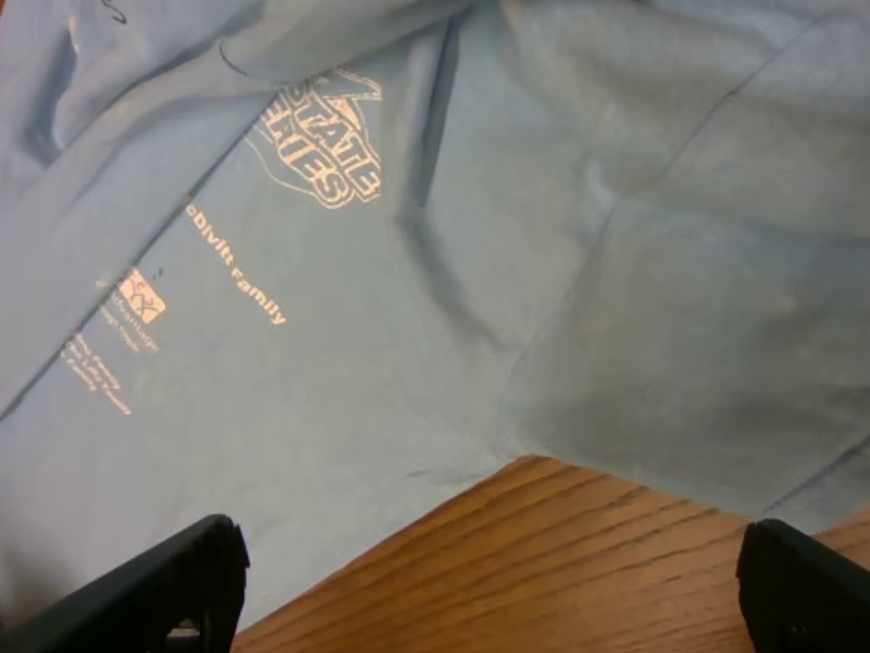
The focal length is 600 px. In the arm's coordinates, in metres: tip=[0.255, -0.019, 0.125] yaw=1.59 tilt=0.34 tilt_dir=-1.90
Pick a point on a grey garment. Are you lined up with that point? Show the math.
Grey garment: pixel (641, 239)
Going straight down, the gripper lands at: (610, 316)
Offset right in the picture ≈ 0.009 m
Offset up in the picture ≈ 0.029 m
Picture right, in the arm's axes = (cos(yaw), sin(yaw)) = (cos(1.59), sin(1.59)) = (-0.019, 1.000)
Picture up, in the arm's axes = (-sin(yaw), cos(yaw)) = (-1.000, -0.019)
Move = offset right × picture right + offset up × picture up = 0.009 × (-0.019, 1.000) + 0.029 × (-1.000, -0.019) = (-0.029, 0.008) m
Target = tip + move = (0.255, -0.019) + (-0.029, 0.008) = (0.226, -0.011) m
Distance to move = √((-0.029)² + 0.008²) = 0.030 m
Lined up (within 0.02 m)? 0.030 ≥ 0.02, so no
